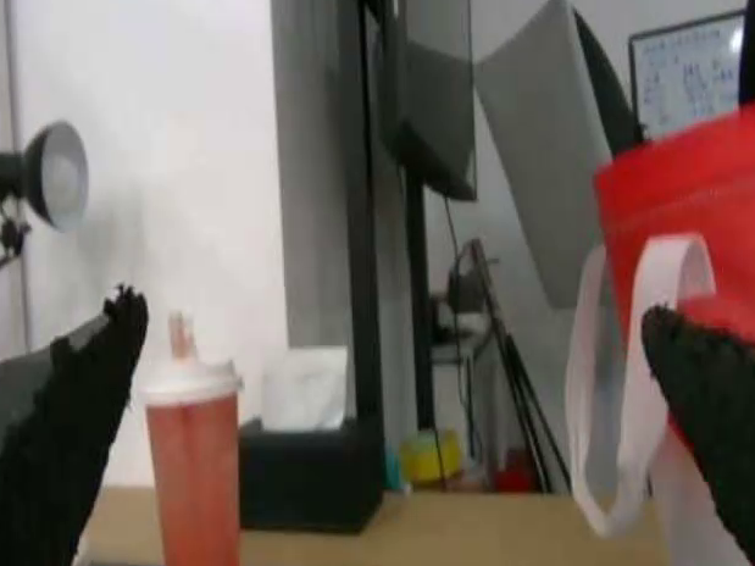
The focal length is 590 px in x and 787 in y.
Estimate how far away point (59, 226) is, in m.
0.877
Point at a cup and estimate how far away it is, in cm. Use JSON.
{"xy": [190, 397], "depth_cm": 47.5}
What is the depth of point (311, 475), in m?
0.763
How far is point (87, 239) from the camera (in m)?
1.058
